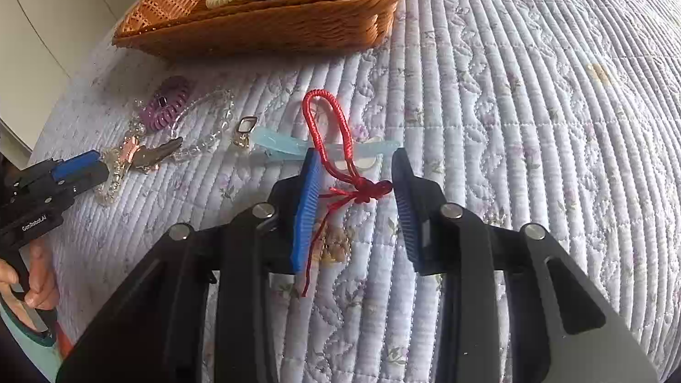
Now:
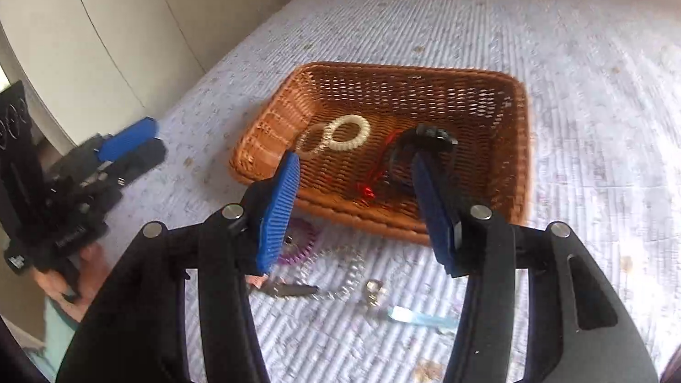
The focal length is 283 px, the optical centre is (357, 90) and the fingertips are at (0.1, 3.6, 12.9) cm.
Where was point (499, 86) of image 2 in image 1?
out of view
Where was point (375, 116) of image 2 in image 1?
out of view
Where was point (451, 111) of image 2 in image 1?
out of view
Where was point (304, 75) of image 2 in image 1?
out of view
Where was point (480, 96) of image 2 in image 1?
out of view
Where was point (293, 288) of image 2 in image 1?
[160, 150]
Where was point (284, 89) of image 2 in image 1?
out of view
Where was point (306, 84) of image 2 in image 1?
out of view
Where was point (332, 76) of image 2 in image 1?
out of view
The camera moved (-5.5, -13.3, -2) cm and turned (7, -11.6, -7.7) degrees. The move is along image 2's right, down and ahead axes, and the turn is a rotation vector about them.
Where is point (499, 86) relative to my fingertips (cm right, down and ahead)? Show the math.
Same point in image 1: out of view, so can't triangulate
Estimated depth ≈ 27.3 cm
Right of the camera ≈ 15.0 cm
Down from the camera ≈ -0.4 cm
Offset = (right, down, depth) − fingertips = (15.0, -0.4, 27.3) − (0.1, 3.6, 12.9) = (14.9, -4.0, 14.4) cm
Between the fingers? no
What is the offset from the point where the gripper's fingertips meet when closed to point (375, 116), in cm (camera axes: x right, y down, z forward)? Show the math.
Same point in image 1: out of view, so can't triangulate
Estimated depth ≈ 34.5 cm
Right of the camera = (x − centre x) × depth ÷ focal length = (375 − 357) × 34.5 ÷ 283 = 2.2 cm
Down from the camera = (y − centre y) × depth ÷ focal length = (116 − 90) × 34.5 ÷ 283 = 3.2 cm
Offset = (right, down, depth) − fingertips = (2.2, 3.2, 34.5) − (0.1, 3.6, 12.9) = (2.1, -0.4, 21.6) cm
Between the fingers? no
